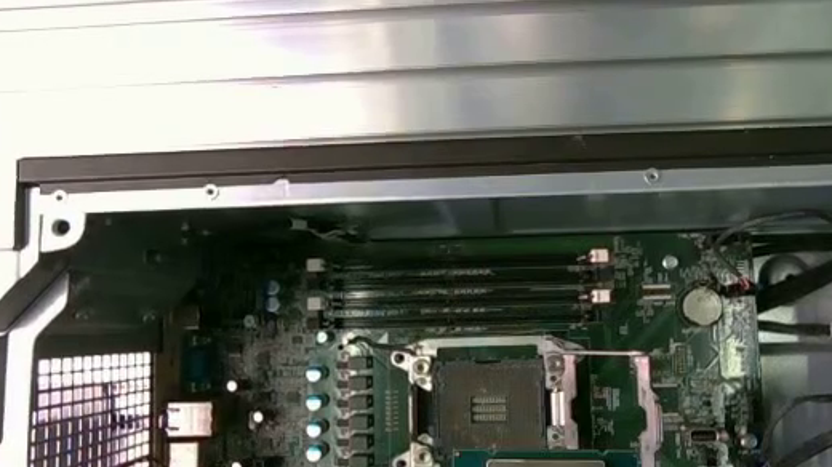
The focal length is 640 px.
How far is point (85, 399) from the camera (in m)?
0.262
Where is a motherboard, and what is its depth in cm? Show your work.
Location: (351, 368)
Edge pixels: (166, 410), (758, 397)
Apparent size = sqrt((758 - 166)^2 + (410 - 397)^2) = 592 px
True size: about 30.2 cm
Distance from the camera = focal length * true size / apparent size = 640 * 30.2 / 592 = 32.6 cm
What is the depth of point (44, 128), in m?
0.386
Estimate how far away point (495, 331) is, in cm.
33.8
